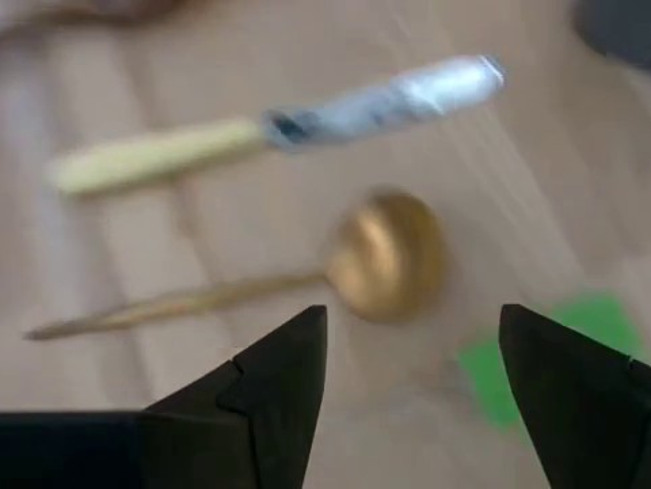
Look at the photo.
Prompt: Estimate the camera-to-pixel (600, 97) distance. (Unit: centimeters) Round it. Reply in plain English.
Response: It's about 16 cm away.

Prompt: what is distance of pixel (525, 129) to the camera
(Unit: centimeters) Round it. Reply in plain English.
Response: Roughly 17 cm.

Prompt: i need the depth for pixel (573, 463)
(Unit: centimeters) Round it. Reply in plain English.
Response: I'd say 7 cm.

